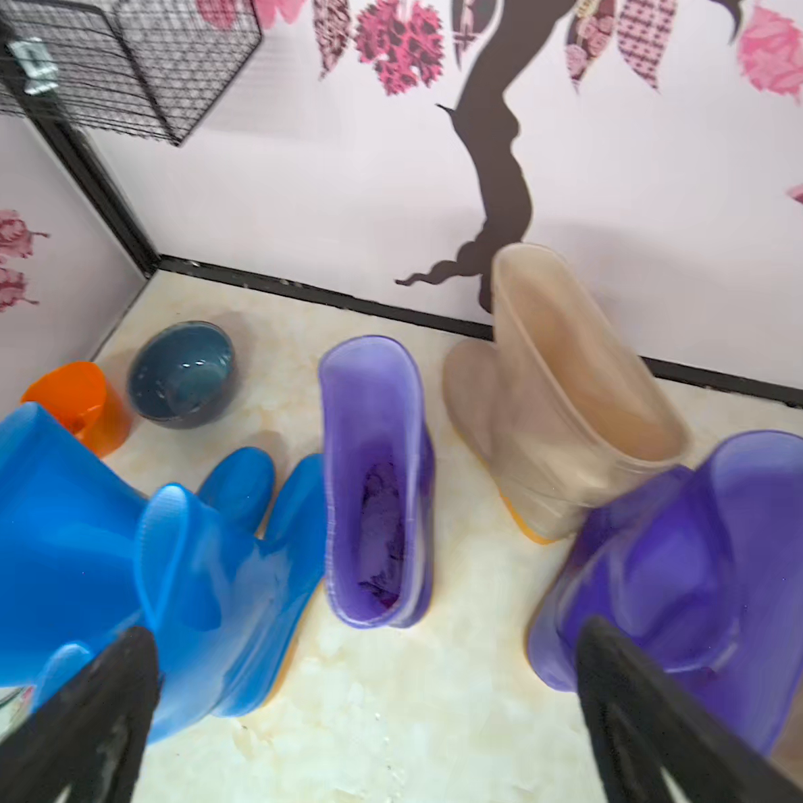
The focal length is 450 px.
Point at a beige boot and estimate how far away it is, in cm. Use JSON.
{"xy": [560, 409], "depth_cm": 27.2}
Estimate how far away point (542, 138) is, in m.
0.437
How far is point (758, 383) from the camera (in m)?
0.542
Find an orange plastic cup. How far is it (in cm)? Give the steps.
Pixel: (73, 392)
Endpoints: (46, 374), (128, 432)
Size in pixels = √((128 − 46)² + (432 − 374)²) = 100 px
Physical size ≈ 12.5 cm
Depth = focal length × physical size ÷ size in pixels = 450 × 12.5 ÷ 100 = 56.2 cm
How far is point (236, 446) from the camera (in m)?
0.583
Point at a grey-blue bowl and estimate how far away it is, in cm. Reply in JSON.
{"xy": [182, 367], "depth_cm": 62.3}
